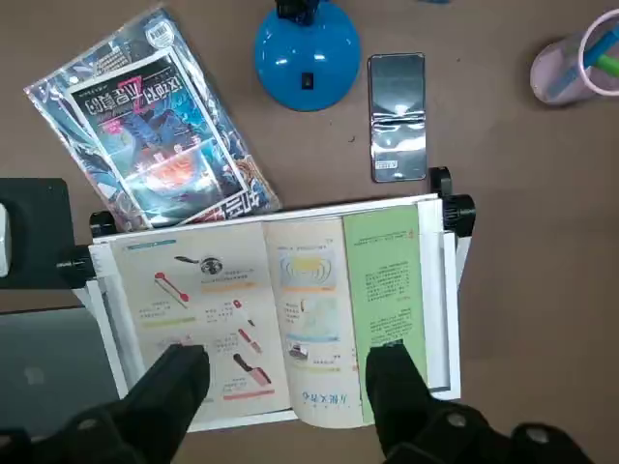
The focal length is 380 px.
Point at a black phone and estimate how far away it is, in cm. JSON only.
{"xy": [399, 117], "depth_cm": 50.7}
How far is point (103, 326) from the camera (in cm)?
43.2
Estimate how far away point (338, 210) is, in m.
0.419
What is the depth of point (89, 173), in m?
0.512
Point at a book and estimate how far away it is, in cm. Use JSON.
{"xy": [291, 301], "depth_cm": 40.8}
